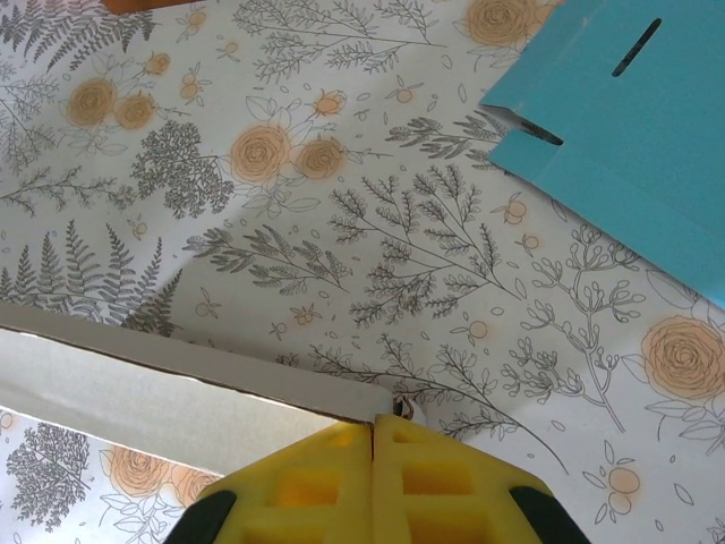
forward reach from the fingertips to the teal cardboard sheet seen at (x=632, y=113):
6.5 in.
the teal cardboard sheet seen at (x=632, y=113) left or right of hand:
Right.
